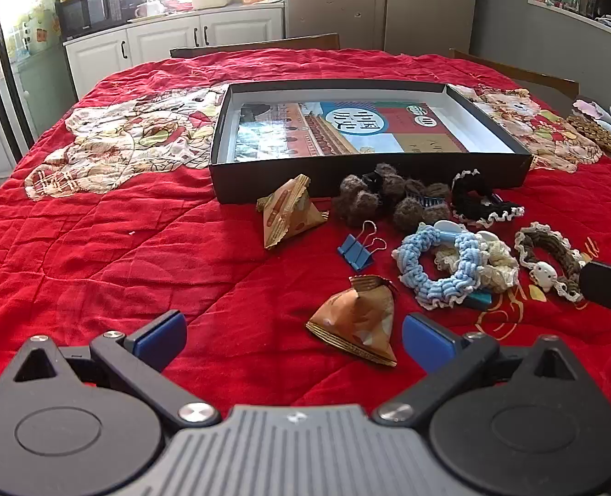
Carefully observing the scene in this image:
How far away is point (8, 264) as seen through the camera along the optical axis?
9.06 inches

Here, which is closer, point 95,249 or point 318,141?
point 95,249

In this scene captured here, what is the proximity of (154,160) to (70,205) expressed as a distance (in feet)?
0.35

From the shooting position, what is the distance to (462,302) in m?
0.21

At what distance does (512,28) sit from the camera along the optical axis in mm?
1066

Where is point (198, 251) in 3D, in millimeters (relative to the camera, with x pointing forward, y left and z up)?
(248, 80, -3)

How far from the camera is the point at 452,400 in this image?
6.3cm

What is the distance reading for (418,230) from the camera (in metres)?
0.24

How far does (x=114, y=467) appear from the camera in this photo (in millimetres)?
43

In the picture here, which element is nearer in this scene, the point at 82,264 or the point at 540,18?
the point at 82,264

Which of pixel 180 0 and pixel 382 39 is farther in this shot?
pixel 180 0

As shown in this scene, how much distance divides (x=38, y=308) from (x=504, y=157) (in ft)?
1.41

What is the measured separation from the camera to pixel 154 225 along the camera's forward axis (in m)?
0.27

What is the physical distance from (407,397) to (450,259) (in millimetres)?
174

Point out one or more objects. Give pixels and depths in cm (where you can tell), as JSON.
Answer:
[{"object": "blue binder clip", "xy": [359, 250], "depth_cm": 24.2}, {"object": "paper pyramid", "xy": [290, 211], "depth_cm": 24.1}, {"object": "shallow black box", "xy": [299, 167]}, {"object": "brown fuzzy hair clip", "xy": [389, 199], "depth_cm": 26.0}, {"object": "blue scrunchie", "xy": [440, 266], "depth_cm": 22.8}]

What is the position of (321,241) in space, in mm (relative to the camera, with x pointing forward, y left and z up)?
(258, -12, 5)

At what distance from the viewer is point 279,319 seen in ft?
0.68

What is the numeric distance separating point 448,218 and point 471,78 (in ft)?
1.69
